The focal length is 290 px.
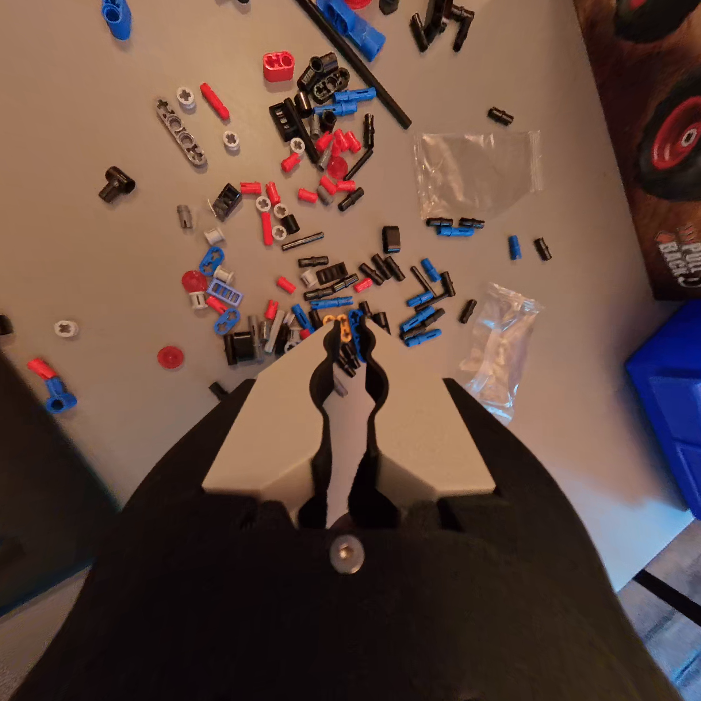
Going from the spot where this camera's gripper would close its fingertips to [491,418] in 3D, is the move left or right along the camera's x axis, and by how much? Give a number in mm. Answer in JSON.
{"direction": "right", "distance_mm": 38}

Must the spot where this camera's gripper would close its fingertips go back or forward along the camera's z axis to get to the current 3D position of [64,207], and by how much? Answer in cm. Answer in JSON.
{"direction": "back", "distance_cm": 2.1}

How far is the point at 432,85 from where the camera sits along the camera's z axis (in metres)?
0.173

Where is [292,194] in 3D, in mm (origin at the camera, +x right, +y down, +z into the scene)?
(-31, -84, 158)

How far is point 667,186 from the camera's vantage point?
198 mm

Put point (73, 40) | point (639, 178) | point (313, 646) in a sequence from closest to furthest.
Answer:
point (313, 646)
point (73, 40)
point (639, 178)

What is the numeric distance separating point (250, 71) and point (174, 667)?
21.3cm

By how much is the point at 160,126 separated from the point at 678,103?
290 mm

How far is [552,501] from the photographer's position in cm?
6.1

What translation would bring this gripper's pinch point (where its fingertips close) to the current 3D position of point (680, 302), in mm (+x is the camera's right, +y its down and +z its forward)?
(281, -26, 98)

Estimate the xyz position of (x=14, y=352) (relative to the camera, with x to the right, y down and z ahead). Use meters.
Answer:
(-0.150, 0.001, 0.131)

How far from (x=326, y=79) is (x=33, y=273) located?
0.168 meters

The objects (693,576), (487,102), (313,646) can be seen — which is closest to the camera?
(313,646)

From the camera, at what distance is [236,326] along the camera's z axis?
157mm

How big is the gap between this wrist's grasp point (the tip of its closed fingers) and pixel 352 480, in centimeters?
10.1

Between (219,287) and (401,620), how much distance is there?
0.149m

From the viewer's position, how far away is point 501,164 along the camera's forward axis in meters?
0.191

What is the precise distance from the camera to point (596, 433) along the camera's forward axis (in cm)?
23.8

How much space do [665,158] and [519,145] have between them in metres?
0.096

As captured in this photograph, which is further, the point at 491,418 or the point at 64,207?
the point at 64,207

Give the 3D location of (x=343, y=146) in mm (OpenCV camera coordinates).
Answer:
(-4, -110, 159)

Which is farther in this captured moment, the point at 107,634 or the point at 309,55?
the point at 309,55

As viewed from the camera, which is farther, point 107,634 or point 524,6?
point 524,6

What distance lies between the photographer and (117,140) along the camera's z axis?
0.442 ft

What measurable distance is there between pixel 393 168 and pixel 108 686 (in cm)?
20.8

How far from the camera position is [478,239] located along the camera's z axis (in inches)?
7.54

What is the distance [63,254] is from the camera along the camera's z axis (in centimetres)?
13.3
